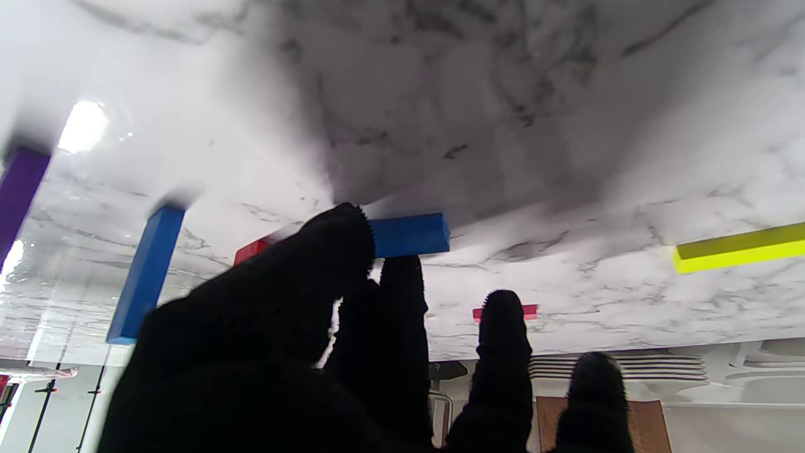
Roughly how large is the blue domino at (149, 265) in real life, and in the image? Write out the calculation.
Real span ≈ 4.4 cm
Opposite edges: (123, 343), (170, 206)
Span in pixels = √((170 − 123)² + (343 − 206)²) = 145 px
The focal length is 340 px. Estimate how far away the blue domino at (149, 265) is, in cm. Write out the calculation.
Distance = focal length × real span / span in pixels = 340 × 4.4 / 145 = 10.3 cm
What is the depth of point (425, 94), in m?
0.071
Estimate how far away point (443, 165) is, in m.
0.093
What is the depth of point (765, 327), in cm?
31.9
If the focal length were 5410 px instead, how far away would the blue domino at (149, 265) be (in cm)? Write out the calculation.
Distance = focal length × real span / span in pixels = 5410 × 4.4 / 145 = 164.2 cm
